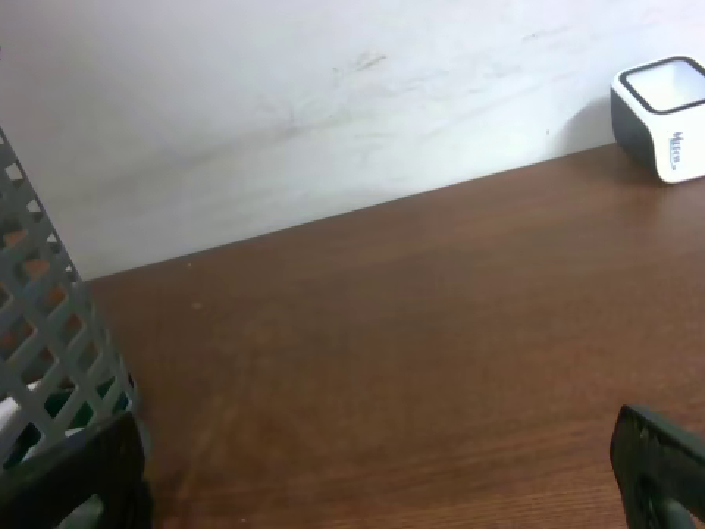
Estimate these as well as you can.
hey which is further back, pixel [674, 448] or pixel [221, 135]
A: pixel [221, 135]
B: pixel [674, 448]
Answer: A
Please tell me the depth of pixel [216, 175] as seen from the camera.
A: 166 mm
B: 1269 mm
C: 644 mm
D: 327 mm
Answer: C
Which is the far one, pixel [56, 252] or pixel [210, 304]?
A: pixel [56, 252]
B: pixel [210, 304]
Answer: B
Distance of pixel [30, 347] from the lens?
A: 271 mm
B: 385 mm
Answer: A
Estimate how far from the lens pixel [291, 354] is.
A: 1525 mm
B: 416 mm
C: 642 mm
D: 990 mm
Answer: B
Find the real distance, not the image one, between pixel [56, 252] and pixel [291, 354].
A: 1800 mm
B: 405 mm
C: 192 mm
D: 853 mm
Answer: C
